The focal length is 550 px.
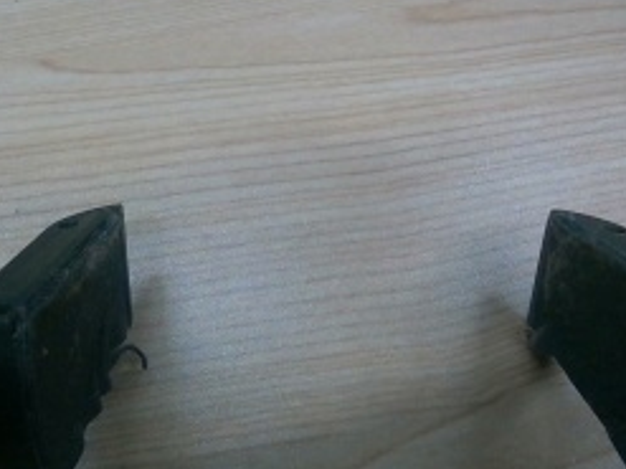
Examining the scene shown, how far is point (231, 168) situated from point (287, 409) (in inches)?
2.05

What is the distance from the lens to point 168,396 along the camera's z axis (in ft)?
0.326

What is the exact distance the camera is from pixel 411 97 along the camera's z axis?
0.131 meters

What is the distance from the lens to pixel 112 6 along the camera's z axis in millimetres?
139

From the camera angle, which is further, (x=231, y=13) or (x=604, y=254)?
(x=231, y=13)

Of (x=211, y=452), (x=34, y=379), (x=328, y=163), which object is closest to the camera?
(x=34, y=379)

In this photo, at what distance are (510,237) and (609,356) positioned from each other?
44mm

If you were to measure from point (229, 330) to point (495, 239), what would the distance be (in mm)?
58

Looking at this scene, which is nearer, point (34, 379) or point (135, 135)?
point (34, 379)

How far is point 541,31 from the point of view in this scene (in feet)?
0.468

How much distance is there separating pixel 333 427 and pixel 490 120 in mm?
78

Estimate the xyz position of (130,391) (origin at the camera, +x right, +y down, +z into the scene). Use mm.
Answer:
(-34, 29, 99)

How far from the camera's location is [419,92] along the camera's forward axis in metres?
0.132

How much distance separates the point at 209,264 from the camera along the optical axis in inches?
4.35

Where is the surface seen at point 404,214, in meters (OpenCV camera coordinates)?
(0.019, -0.004, 0.118)

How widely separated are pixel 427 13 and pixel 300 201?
65 millimetres

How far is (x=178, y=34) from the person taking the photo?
136mm

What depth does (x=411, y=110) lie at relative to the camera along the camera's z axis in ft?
0.426

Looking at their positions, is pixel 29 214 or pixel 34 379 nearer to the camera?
pixel 34 379

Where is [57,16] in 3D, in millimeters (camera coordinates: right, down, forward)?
(-66, -56, 137)

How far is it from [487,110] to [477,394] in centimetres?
6.6

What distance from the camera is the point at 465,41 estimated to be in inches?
5.50

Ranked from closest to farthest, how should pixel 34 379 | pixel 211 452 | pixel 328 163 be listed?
pixel 34 379, pixel 211 452, pixel 328 163
